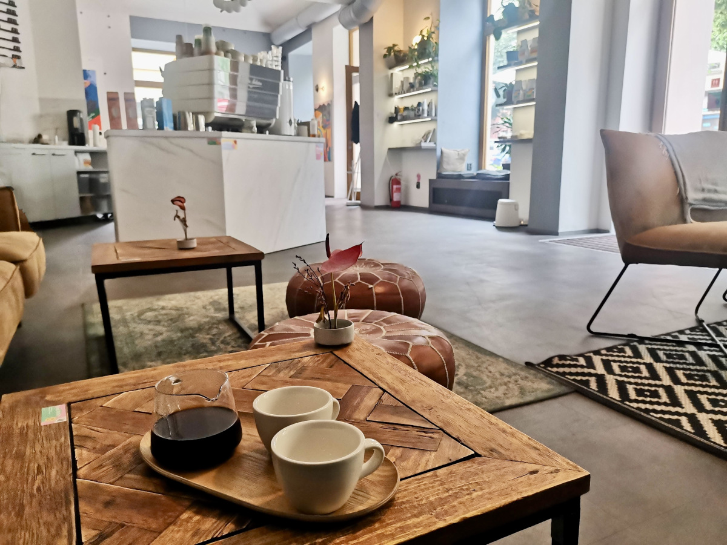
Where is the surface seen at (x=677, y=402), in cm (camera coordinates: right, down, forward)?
(98, 40, 164)

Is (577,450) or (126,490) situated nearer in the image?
(126,490)

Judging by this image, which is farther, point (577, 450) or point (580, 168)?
point (580, 168)

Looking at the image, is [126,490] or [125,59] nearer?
[126,490]

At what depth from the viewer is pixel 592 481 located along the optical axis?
1.24m

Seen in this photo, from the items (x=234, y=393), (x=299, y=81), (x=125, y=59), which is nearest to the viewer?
(x=234, y=393)

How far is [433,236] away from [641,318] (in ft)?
10.0

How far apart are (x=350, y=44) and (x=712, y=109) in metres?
7.05

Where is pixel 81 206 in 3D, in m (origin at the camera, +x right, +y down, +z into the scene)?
(-3.85, -0.90, 7.23)

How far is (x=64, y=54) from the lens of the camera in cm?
709

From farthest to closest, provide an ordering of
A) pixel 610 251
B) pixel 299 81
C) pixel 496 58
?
pixel 299 81
pixel 496 58
pixel 610 251

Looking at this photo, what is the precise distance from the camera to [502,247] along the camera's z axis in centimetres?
481

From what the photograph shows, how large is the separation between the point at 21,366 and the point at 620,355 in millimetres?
2336

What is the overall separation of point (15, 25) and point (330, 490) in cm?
810

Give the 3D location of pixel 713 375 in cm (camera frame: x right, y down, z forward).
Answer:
(123, 36, 185)

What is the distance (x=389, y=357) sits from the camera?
1006 mm

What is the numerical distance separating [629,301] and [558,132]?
9.44 ft

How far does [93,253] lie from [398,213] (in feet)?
19.8

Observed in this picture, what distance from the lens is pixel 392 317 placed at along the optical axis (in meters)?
1.67

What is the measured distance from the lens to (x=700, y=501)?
118cm

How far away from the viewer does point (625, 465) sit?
1.32m

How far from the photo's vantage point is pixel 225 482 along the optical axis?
580 mm

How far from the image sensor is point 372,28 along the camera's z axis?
8211 mm
